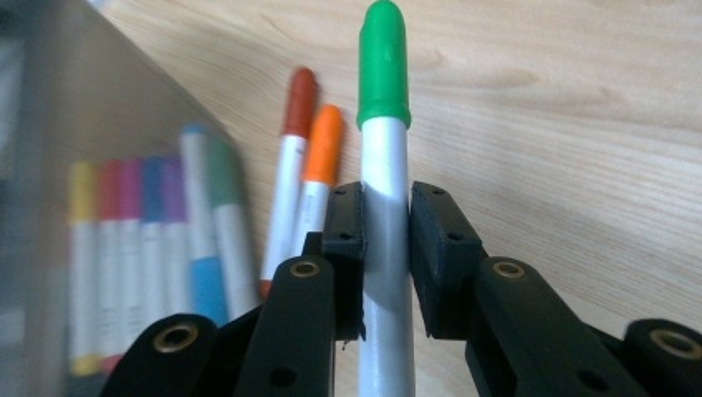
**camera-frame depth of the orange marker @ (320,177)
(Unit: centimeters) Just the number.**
19.2

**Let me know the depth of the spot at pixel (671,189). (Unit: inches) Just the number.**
5.9

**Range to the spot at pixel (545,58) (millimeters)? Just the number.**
183

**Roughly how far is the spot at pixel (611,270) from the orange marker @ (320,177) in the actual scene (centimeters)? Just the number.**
13.9

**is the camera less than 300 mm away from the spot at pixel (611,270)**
Yes

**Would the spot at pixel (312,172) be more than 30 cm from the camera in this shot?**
No

